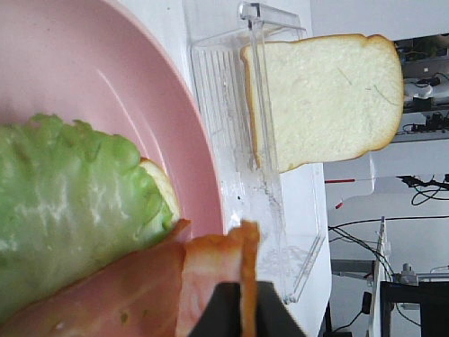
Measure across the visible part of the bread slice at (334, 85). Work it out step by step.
Actual span ≈ 10.2 cm
Edge pixels: (328, 36), (345, 158)
Apparent span = √((345 − 328)² + (158 − 36)²) = 123 px
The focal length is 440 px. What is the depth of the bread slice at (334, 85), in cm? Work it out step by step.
Depth = focal length × actual span ÷ apparent span = 440 × 10.2 ÷ 123 = 36.5 cm
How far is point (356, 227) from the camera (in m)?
3.595
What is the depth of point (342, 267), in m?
2.987
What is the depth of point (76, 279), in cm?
14.1
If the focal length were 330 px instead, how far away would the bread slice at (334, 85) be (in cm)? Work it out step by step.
Depth = focal length × actual span ÷ apparent span = 330 × 10.2 ÷ 123 = 27.4 cm
